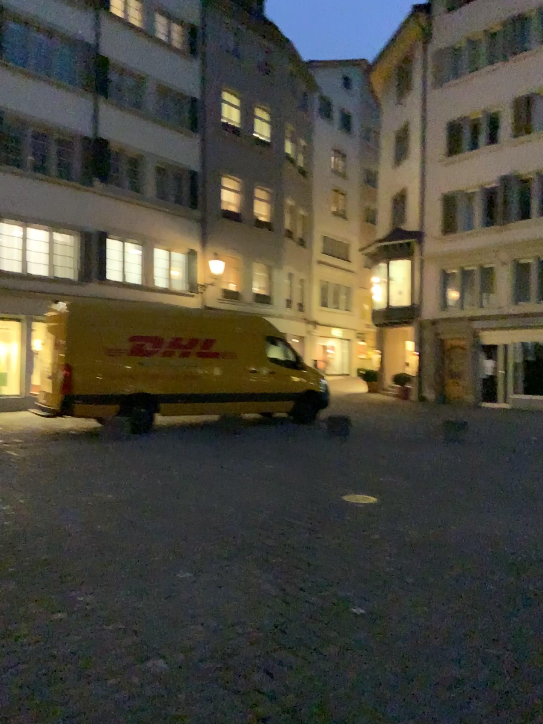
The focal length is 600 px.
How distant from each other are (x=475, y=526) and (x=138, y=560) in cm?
261

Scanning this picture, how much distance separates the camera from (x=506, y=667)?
259 centimetres

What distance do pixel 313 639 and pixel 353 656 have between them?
0.23 m

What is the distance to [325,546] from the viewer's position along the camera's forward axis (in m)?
4.30

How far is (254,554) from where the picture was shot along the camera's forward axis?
4.11m

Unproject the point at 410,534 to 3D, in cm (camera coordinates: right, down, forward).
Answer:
(106, 137, 454)

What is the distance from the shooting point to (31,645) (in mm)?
2791

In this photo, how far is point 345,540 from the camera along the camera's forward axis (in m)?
4.43

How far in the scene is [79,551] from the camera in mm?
4117

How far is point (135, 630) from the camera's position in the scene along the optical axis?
9.64 feet

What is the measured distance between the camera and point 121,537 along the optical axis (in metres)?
4.43

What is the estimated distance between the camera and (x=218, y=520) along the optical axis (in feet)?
16.1

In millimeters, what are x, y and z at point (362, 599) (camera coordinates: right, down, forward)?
(511, 1368, 3340)

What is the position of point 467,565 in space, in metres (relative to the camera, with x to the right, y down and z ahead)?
(1.26, 1.36, 3.86)
